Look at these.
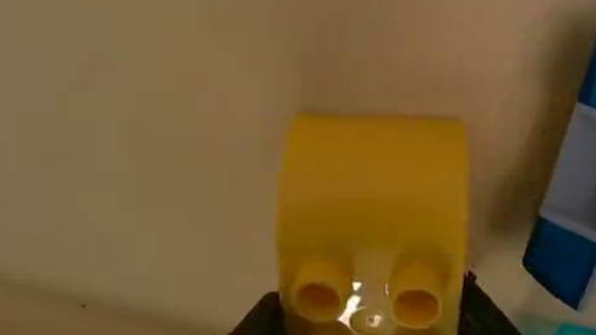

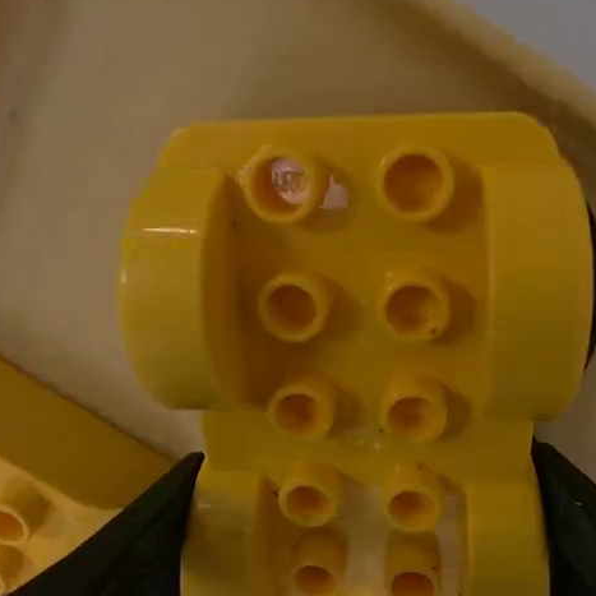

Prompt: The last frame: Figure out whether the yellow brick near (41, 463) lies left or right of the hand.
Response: Left!

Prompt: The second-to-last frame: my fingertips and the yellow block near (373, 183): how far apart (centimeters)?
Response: About 2.9cm from the yellow block near (373, 183).

